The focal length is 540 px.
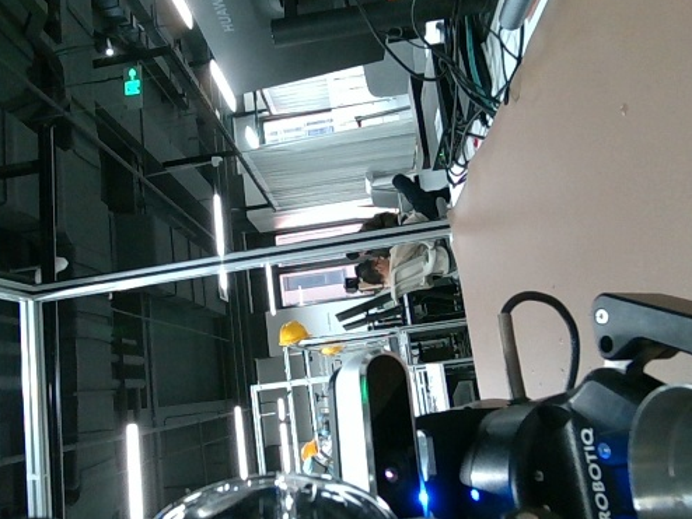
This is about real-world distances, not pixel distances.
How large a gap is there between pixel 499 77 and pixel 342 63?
0.351 meters

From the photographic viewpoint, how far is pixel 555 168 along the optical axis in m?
0.635

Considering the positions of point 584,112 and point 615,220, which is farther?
point 584,112

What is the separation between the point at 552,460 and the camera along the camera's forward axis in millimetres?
201

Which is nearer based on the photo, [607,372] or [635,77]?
[607,372]

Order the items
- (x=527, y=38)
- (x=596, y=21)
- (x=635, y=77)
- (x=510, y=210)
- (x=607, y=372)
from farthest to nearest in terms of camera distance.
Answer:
(x=510, y=210) → (x=527, y=38) → (x=596, y=21) → (x=635, y=77) → (x=607, y=372)

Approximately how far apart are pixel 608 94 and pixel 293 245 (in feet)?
3.210

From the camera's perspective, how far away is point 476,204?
1.059 meters

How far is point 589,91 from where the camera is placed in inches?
20.49

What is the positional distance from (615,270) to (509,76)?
37.0 centimetres

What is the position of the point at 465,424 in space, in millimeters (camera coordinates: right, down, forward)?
(55, 76, 248)

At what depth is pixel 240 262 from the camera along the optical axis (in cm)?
138.5

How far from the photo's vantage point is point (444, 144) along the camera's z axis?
112.8 centimetres

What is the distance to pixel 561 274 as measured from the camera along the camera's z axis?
0.656m

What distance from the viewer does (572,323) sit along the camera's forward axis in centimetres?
32.2

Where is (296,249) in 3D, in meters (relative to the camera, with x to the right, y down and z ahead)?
(-0.128, -0.023, 1.382)

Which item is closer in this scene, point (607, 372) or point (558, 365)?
point (607, 372)

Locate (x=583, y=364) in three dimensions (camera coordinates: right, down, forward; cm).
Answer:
(26.6, 11.9, 61.1)

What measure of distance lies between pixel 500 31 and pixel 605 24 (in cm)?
34.7

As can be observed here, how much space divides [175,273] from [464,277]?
2.406 ft

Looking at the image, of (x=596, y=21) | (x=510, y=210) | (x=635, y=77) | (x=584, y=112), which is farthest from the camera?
(x=510, y=210)

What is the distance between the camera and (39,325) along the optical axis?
1398 millimetres

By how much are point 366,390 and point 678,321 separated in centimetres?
10.8
